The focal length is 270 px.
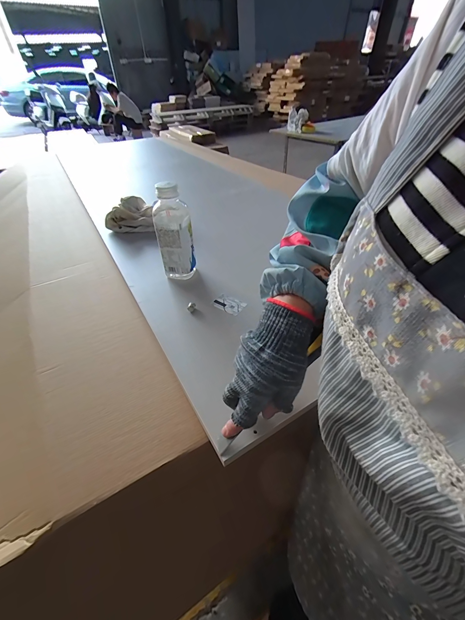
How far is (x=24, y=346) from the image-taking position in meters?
0.47

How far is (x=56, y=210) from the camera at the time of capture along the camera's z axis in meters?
0.91

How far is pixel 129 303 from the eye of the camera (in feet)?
1.76

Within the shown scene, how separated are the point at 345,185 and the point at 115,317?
0.43 m

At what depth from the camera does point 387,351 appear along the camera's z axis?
141 millimetres

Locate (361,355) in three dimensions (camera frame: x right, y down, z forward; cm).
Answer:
(7.5, 2.7, 15.7)

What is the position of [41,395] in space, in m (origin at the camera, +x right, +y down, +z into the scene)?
(-0.280, 0.125, 0.393)

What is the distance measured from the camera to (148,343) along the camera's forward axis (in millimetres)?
457

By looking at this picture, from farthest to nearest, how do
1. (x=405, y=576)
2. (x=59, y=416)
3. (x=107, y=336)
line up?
(x=107, y=336) → (x=59, y=416) → (x=405, y=576)

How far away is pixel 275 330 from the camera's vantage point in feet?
0.94

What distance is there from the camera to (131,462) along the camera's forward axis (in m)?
0.32

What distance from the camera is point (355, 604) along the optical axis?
1.050 feet

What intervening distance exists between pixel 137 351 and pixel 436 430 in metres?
0.41

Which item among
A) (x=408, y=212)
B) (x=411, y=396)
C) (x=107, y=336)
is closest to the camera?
(x=411, y=396)

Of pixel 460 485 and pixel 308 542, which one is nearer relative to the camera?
pixel 460 485

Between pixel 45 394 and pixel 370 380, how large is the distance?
0.43 meters

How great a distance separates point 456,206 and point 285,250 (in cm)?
18.1

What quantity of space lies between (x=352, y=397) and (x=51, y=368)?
440mm

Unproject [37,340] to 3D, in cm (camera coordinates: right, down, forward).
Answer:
(-34.1, 5.4, 47.0)

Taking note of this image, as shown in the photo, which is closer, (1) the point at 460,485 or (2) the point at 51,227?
(1) the point at 460,485

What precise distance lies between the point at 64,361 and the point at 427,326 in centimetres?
47.7

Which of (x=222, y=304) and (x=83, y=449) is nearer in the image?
(x=83, y=449)

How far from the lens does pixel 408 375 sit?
0.427 ft
